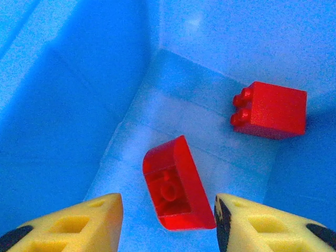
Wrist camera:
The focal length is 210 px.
offset from gripper axis to the square studded red brick @ (x=272, y=109) (centimeters; use signs: + is right and down) = 7.1, -2.2
forward fingertip travel left to the square studded red brick @ (x=272, y=109) (centimeters) = 6.3
